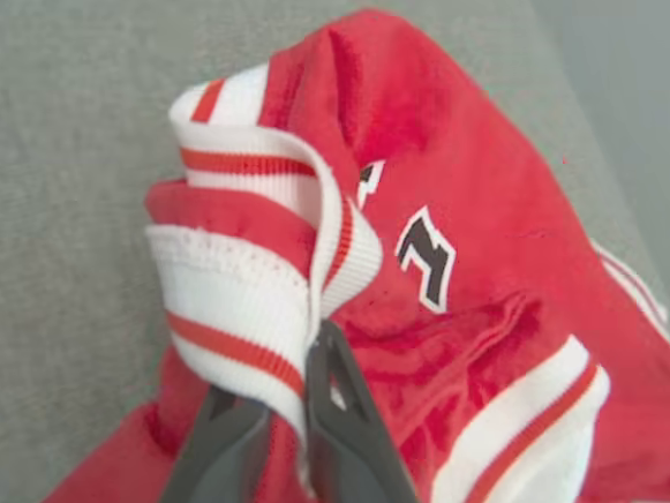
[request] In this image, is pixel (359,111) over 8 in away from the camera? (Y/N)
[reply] N
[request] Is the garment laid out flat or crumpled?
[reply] Crumpled and bunched up
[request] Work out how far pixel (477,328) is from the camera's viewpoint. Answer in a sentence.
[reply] From the viewpoint of this photo, pixel (477,328) is 5.0 in away.
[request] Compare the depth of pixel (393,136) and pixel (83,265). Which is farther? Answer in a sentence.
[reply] Of the pair pixel (393,136) and pixel (83,265), the one farther out is pixel (83,265).
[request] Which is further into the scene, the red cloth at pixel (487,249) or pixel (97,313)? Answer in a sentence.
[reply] In this photo, of the red cloth at pixel (487,249) and pixel (97,313), the more distant one is pixel (97,313).
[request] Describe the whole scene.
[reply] A red garment with white ribbed trim lies bunched up on a grey surface. The dark jaws of a gripper reach in from the bottom of the photo and are at the white trim. Part of a black and white design shows on the red fabric.
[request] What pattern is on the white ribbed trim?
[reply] Red or orange-red stripes
